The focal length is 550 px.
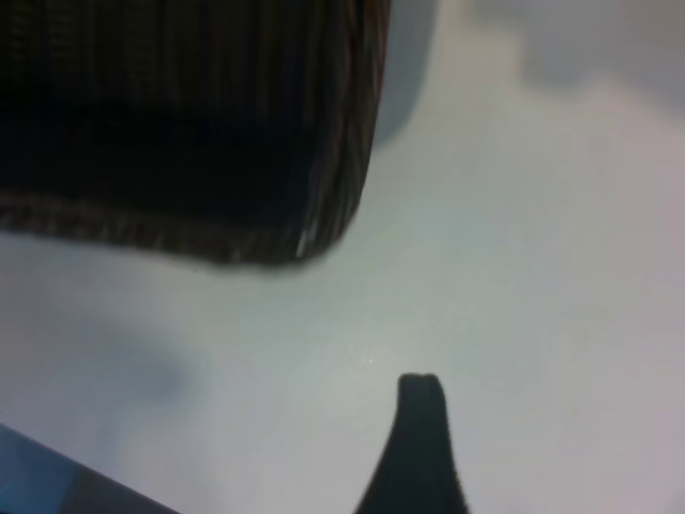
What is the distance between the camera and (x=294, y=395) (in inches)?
11.92

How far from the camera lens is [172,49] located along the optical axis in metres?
0.249

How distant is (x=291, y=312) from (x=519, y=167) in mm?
139

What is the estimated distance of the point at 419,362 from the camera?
0.947ft

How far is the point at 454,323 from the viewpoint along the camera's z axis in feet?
0.928

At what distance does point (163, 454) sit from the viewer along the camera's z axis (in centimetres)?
31.9

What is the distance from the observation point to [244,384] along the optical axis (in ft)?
1.009

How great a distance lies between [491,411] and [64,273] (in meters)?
0.250

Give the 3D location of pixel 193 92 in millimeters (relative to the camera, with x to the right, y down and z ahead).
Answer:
(-70, -70, 252)

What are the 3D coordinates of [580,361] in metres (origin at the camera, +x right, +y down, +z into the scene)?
(0.116, 0.058, 0.274)

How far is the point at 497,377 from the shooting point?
28.2cm

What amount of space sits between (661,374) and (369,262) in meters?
0.151

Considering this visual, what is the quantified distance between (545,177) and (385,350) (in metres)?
0.119

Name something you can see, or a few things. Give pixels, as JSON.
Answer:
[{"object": "basket", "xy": [320, 203]}]

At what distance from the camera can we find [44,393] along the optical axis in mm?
329
